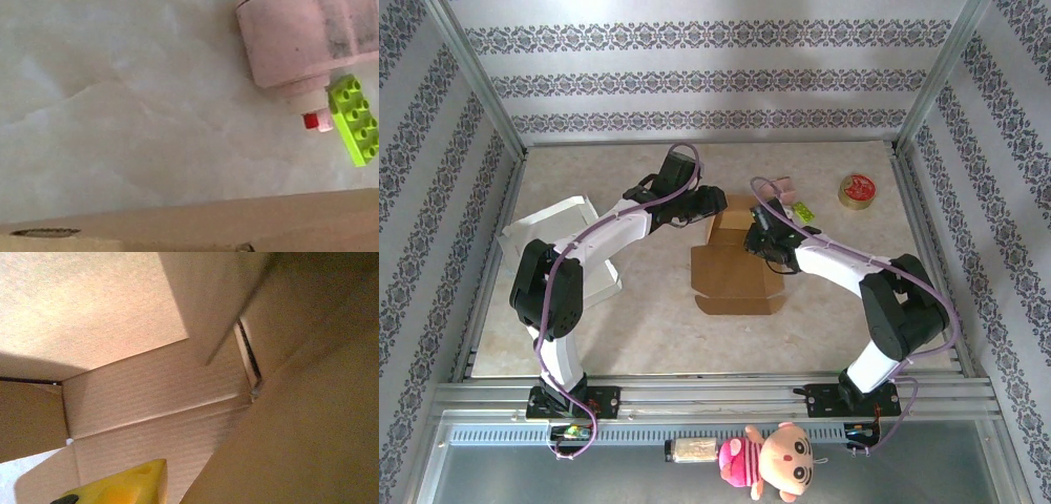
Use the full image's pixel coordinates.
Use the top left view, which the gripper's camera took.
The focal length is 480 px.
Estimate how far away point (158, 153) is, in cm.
26.3
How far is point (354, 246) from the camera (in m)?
0.103
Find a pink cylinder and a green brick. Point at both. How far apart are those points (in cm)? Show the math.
Pink cylinder: at (312, 23), depth ≈ 26.5 cm
Green brick: at (357, 120), depth ≈ 35.6 cm
Gap in the image plane ≈ 6.3 cm
Depth gap = 35.6 - 26.5 = 9.1 cm
Total distance = sqrt(gap in the image plane^2 + depth gap^2) = sqrt(6.3^2 + 9.1^2) = 11.1 cm
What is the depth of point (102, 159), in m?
0.243
